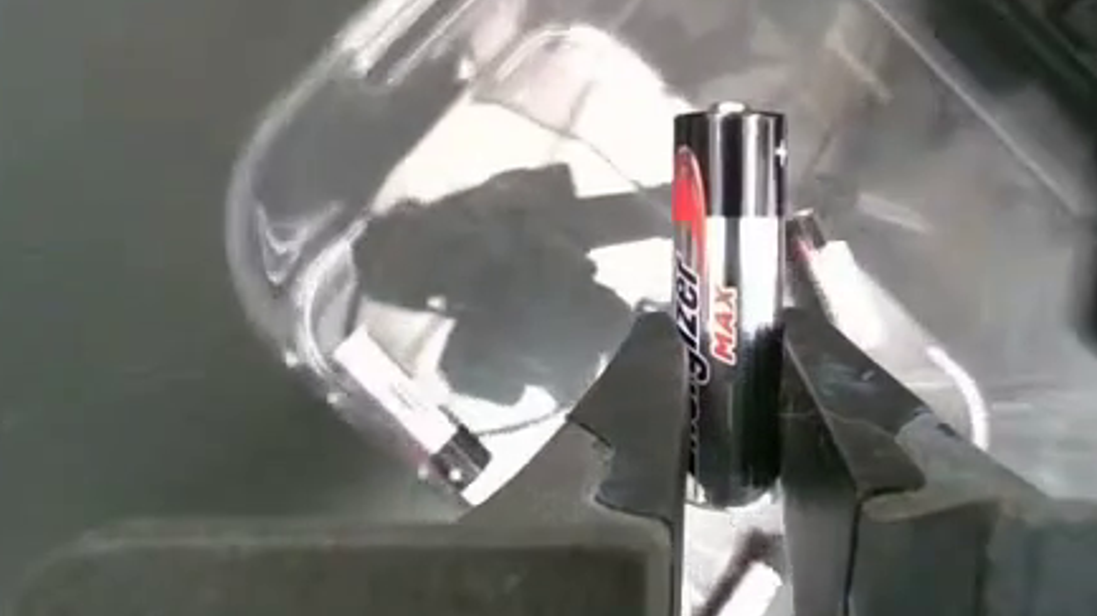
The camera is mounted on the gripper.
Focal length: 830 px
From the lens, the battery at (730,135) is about 106 mm away.
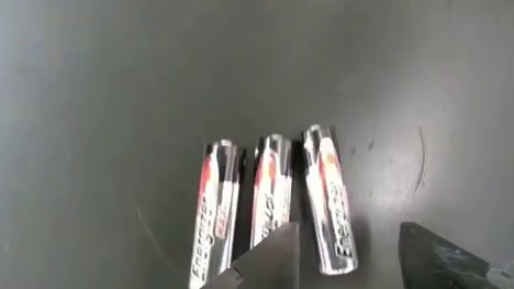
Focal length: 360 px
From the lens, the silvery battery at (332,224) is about 124 mm away.
